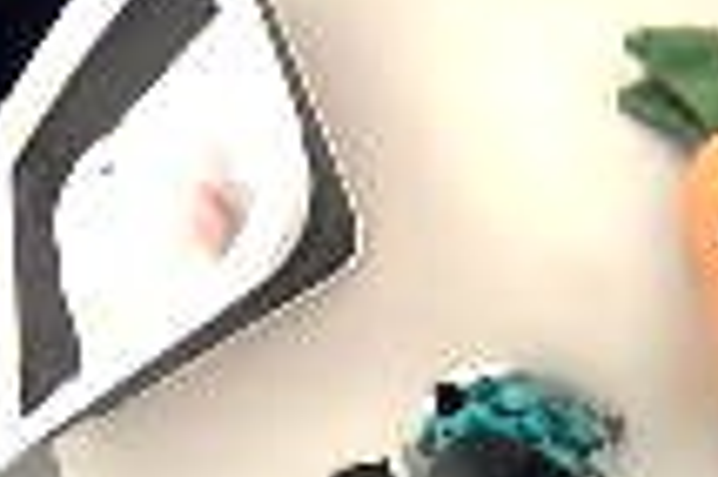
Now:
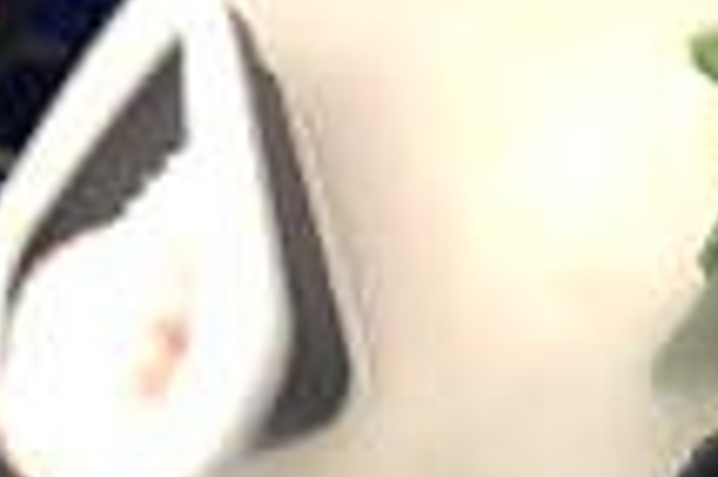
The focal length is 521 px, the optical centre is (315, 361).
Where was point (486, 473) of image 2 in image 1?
[464, 307]
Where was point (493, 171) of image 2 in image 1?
[458, 61]
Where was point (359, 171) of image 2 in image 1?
[338, 66]
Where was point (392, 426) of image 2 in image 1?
[382, 278]
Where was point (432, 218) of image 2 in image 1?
[407, 102]
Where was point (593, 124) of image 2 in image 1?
[542, 21]
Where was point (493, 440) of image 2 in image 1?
[468, 279]
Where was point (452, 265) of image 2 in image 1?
[426, 140]
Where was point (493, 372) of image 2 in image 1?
[465, 225]
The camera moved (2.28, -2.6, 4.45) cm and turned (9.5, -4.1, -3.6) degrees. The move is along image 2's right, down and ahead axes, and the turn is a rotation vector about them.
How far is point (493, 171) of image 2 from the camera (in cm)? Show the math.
In image 1: (458, 61)
Lens distortion: too large to triangulate
Estimated depth ≈ 22.6 cm
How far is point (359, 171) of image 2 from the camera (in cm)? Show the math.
In image 1: (338, 66)
Lens distortion: too large to triangulate
Estimated depth ≈ 28.0 cm
